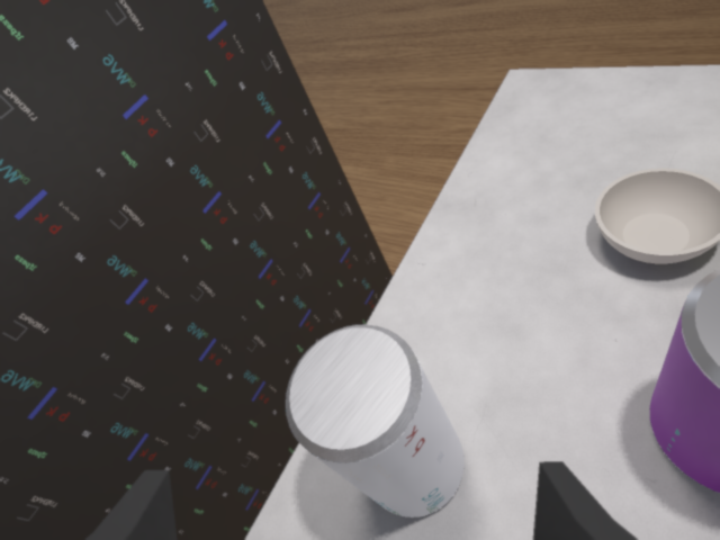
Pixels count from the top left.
Operator: For this image, determine the depth of the can at x=376, y=420. No need to be exact.
Robot: 19 centimetres
Operator: The bowl at x=660, y=215 is how far from the camera? No need to be exact.
Robot: 34 centimetres
Operator: Compute the depth of pixel x=182, y=293 in camera coordinates. No need to be exact.
Robot: 62 centimetres
Operator: What depth would a depth sensor at the camera report for pixel x=376, y=36? No need to be exact.
Robot: 238 centimetres
Operator: What is the depth value of pixel x=231, y=263? No need to be exact.
Robot: 68 centimetres
Operator: Figure out whether pixel x=107, y=402 or pixel x=44, y=172 is nearer the camera.
Robot: pixel x=44, y=172
Operator: How far off is pixel x=627, y=314 from whoever took this picture? No need to be exact.
Robot: 31 centimetres
Operator: Along the viewing direction, how far away is pixel x=278, y=406? No need to be exact.
Robot: 84 centimetres
